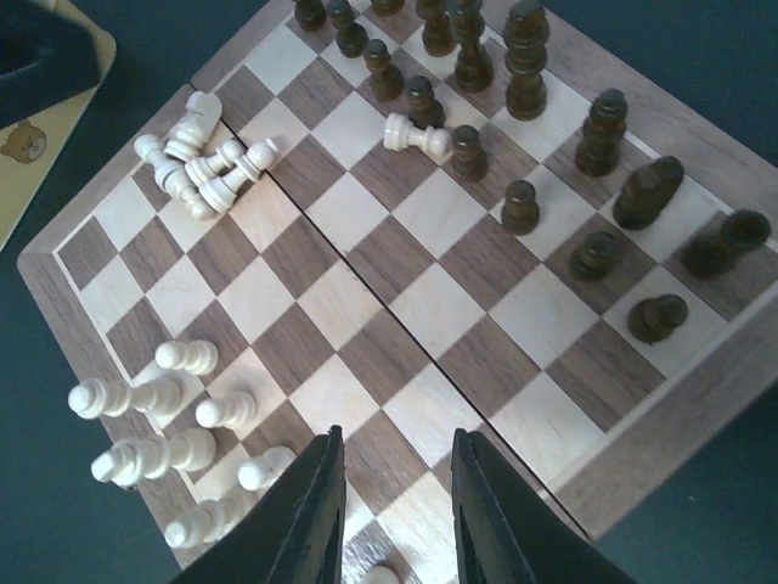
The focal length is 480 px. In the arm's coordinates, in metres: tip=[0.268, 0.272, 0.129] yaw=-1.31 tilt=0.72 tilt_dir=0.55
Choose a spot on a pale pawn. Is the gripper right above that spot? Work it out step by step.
Pale pawn: at (196, 358)
Where the gripper would land: (456, 434)
Error right in the image: about -0.112 m
Error up in the image: about 0.030 m
Image right, in the arm's axes = (cos(yaw), sin(yaw)) = (cos(-1.31), sin(-1.31)) = (0.258, -0.966)
Image up, in the arm's axes = (-sin(yaw), cos(yaw)) = (0.966, 0.258)
Move = error right * image right + error up * image up = -0.112 * (0.258, -0.966) + 0.030 * (0.966, 0.258) = (0.000, 0.116) m
New position = tip + move = (0.268, 0.272) + (0.000, 0.116) = (0.268, 0.388) m
Distance to move = sqrt(0.000^2 + 0.116^2) = 0.116 m
Lined up (within 0.02 m)? 0.116 >= 0.02, so no
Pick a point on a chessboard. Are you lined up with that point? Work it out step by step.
Chessboard: at (362, 292)
Where the gripper would land: (456, 434)
Error right in the image: about -0.038 m
Error up in the image: about 0.058 m
Image right, in the arm's axes = (cos(yaw), sin(yaw)) = (cos(-1.31), sin(-1.31)) = (0.258, -0.966)
Image up, in the arm's axes = (-sin(yaw), cos(yaw)) = (0.966, 0.258)
Move = error right * image right + error up * image up = -0.038 * (0.258, -0.966) + 0.058 * (0.966, 0.258) = (0.046, 0.052) m
New position = tip + move = (0.268, 0.272) + (0.046, 0.052) = (0.314, 0.324) m
Distance to move = sqrt(0.046^2 + 0.052^2) = 0.069 m
Lined up (within 0.02 m)? 0.069 >= 0.02, so no
